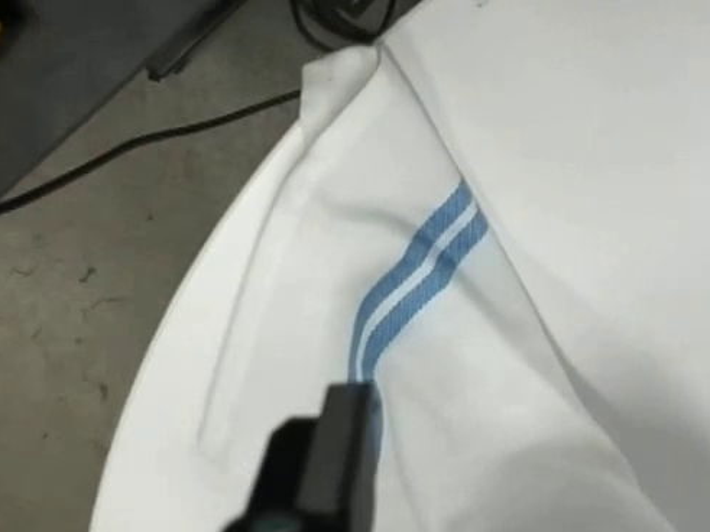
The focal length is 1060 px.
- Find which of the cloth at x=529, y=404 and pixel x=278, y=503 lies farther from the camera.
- the cloth at x=529, y=404
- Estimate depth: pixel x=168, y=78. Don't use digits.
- fifty inches
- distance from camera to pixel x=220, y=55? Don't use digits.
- forty-nine inches
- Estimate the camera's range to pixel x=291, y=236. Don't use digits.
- twenty inches
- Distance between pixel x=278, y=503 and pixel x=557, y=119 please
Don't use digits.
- fifteen inches
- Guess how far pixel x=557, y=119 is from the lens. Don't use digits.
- nineteen inches
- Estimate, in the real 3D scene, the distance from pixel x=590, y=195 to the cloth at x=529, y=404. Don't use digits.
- four inches
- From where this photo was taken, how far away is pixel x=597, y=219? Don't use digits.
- twenty inches
